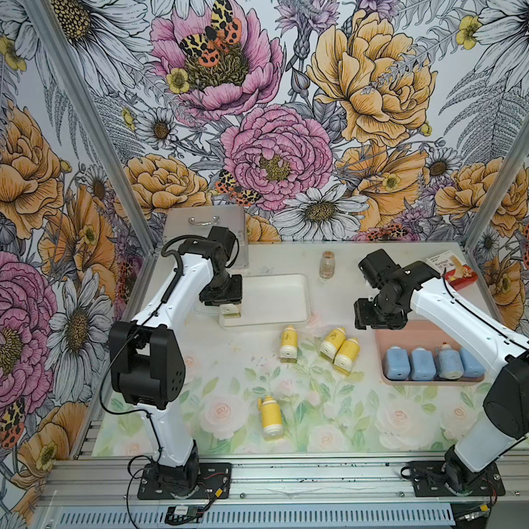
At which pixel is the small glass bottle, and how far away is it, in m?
(327, 267), 1.127 m
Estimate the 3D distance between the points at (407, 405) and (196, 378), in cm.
57.1
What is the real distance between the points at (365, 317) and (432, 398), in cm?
32.8
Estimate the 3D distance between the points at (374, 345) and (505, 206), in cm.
61.9
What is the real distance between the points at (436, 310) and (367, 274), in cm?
18.2
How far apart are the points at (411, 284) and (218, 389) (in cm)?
58.9
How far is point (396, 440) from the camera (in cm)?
81.4
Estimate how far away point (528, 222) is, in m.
0.967
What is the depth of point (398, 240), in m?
1.279
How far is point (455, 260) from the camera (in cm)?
113.8
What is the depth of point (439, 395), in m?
0.886
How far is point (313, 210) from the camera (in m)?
1.166
